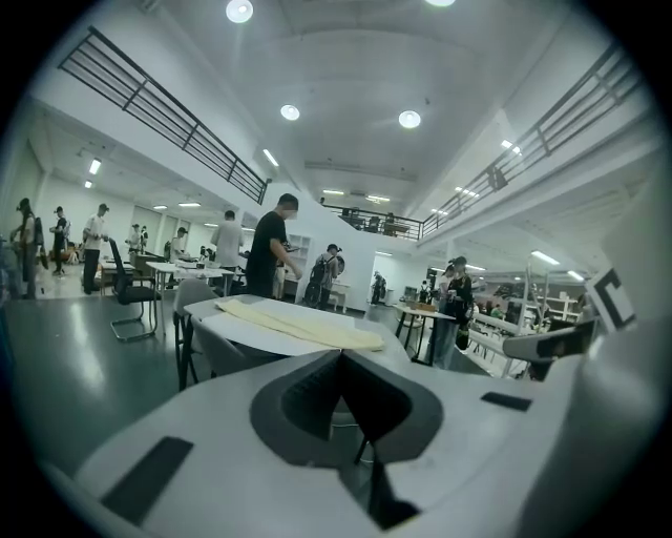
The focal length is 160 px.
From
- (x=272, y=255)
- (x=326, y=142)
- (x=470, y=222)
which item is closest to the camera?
(x=272, y=255)

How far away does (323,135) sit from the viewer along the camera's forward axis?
525.3 centimetres

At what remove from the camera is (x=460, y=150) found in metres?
3.378

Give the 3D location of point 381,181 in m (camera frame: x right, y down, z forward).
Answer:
(2.204, -4.627, 7.573)

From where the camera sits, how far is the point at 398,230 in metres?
6.455

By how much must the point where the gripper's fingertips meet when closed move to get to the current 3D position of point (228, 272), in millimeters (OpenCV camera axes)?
(-1810, 1, 2162)

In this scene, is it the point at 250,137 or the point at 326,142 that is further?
the point at 326,142

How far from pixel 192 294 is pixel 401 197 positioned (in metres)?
10.000

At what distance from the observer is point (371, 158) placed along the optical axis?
6115mm

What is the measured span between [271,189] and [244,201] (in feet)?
4.217

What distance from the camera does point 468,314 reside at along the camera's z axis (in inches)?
72.70

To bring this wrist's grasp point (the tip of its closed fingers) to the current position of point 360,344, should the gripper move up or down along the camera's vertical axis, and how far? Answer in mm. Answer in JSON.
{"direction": "down", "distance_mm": 315}

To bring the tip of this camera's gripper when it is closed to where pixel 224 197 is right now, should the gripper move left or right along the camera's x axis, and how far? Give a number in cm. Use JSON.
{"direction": "left", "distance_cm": 322.1}

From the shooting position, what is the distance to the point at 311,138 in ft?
18.068

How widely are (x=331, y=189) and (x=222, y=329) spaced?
10.260 m

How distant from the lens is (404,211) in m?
9.268

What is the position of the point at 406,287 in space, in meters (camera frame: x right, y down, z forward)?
(3.106, 0.835, 6.996)

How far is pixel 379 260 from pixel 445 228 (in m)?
3.587

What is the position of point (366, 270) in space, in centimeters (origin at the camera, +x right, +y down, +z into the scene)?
(84.0, 3.8, 482.4)

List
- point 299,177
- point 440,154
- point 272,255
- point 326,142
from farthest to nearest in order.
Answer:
1. point 299,177
2. point 326,142
3. point 440,154
4. point 272,255

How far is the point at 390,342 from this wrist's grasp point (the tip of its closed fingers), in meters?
0.886

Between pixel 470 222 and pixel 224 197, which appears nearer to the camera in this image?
pixel 470 222

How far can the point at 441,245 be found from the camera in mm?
4318

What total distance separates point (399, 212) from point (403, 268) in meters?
4.796

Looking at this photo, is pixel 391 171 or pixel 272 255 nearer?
pixel 272 255

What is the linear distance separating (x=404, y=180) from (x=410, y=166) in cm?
109.3

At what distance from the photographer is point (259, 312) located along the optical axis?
89.3cm
